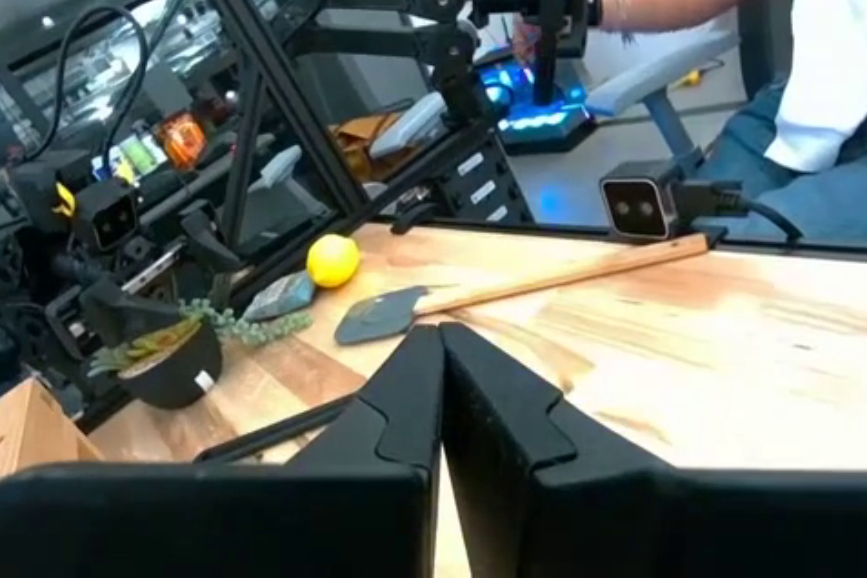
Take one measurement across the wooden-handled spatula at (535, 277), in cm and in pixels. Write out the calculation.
Physical size ≈ 29.6 cm
Edge pixels: (336, 327), (701, 236)
Size in pixels = √((701 - 336)² + (327 - 236)²) = 376 px
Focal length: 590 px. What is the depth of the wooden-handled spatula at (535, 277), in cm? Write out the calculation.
Depth = focal length × physical size / size in pixels = 590 × 29.6 / 376 = 46.4 cm
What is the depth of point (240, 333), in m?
0.600
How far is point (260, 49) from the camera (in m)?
0.707
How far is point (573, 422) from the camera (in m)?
0.068
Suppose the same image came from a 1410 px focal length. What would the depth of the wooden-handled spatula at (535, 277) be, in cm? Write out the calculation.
Depth = focal length × physical size / size in pixels = 1410 × 29.6 / 376 = 111.0 cm
